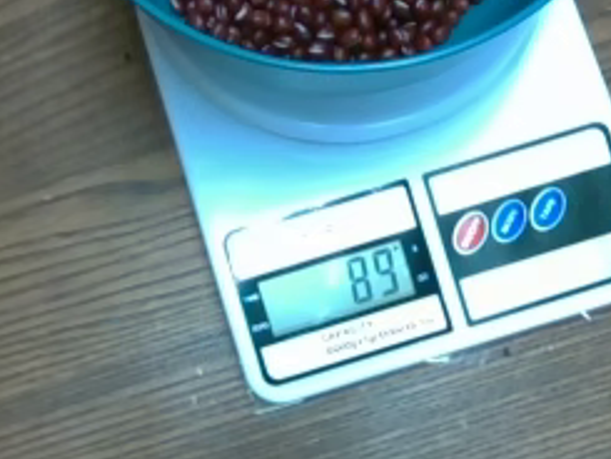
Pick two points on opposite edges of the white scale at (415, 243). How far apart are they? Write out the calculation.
Real span ≈ 15.1 cm
Opposite edges: (197, 214), (606, 91)
Span in pixels = √((606 − 197)² + (214 − 91)²) = 427 px
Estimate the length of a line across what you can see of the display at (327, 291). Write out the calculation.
Real span ≈ 5.1 cm
Opposite edges: (267, 310), (408, 266)
Span in pixels = √((408 − 267)² + (310 − 266)²) = 148 px
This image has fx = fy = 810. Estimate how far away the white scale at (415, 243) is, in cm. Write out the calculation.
Distance = focal length × real span / span in pixels = 810 × 15.1 / 427 = 28.6 cm
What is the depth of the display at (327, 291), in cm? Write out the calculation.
Distance = focal length × real span / span in pixels = 810 × 5.1 / 148 = 27.9 cm
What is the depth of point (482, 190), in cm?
28.4
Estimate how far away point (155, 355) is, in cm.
29.8
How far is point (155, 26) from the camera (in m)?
0.28
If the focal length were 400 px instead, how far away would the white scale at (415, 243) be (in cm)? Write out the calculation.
Distance = focal length × real span / span in pixels = 400 × 15.1 / 427 = 14.1 cm
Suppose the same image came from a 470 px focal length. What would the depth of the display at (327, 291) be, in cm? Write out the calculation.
Distance = focal length × real span / span in pixels = 470 × 5.1 / 148 = 16.2 cm
